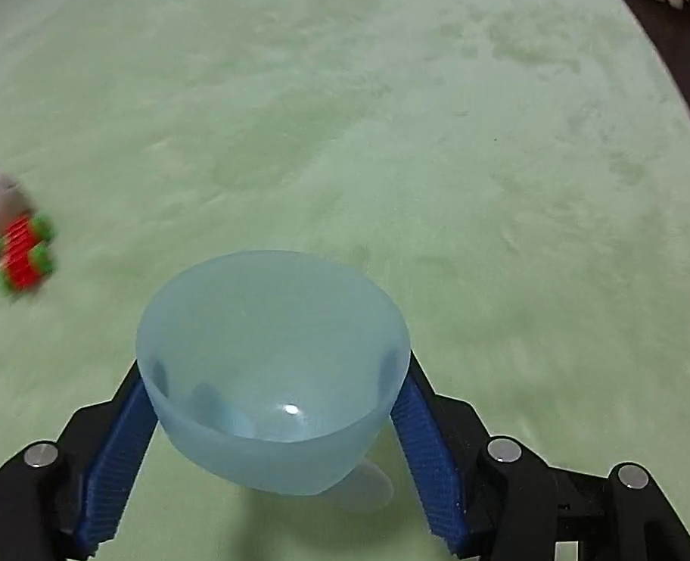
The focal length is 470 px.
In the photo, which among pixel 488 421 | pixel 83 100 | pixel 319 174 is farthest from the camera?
pixel 83 100

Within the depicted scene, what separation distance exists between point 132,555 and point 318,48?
1.247ft

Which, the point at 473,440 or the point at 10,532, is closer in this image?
the point at 10,532

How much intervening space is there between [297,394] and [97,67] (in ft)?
1.554

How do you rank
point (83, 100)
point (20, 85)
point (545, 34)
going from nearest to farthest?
point (545, 34) < point (83, 100) < point (20, 85)

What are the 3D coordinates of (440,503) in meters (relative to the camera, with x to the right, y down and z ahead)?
(0.018, 0.040, 0.075)

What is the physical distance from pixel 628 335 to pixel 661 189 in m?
0.107

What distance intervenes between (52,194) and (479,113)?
31.6 cm

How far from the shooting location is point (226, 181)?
10.99 inches

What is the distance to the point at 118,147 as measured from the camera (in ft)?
1.059

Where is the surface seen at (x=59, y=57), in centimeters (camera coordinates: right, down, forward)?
(-36.7, -29.2, 47.4)

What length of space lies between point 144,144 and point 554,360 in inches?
12.18

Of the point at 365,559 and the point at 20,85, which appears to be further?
the point at 20,85

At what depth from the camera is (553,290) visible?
0.204 metres

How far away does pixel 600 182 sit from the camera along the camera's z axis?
23.7 centimetres

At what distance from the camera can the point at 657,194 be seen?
230 mm

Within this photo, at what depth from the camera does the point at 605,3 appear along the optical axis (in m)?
0.363

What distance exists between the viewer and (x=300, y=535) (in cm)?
15.6

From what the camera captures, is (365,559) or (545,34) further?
(545,34)

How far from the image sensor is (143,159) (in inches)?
12.08

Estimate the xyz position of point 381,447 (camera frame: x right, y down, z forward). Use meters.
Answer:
(0.016, 0.065, 0.174)

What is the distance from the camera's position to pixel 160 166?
0.299 meters

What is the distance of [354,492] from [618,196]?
20.9cm
